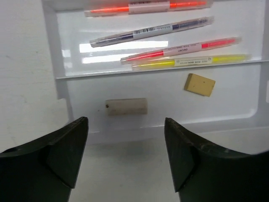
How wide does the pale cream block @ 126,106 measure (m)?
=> 0.021 m.
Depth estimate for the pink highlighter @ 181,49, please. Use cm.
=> 20.5 cm.
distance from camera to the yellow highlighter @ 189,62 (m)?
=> 0.207 m.
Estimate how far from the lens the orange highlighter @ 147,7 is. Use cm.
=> 19.5 cm.
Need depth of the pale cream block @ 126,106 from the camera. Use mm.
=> 222 mm.
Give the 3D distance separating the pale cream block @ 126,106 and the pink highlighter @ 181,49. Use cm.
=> 10.0 cm.
